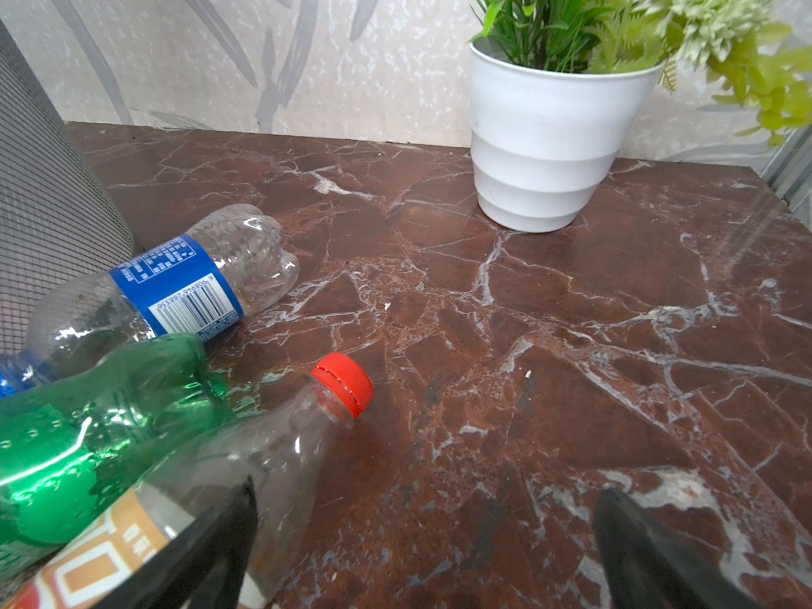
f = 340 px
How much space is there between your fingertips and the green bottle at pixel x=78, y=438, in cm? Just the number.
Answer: 13.8
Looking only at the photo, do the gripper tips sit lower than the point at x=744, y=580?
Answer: no
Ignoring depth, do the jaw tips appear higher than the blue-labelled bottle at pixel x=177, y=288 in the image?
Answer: no
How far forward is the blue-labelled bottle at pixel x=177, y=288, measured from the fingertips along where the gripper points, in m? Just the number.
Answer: 0.107
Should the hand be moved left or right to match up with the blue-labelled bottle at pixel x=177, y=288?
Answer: left
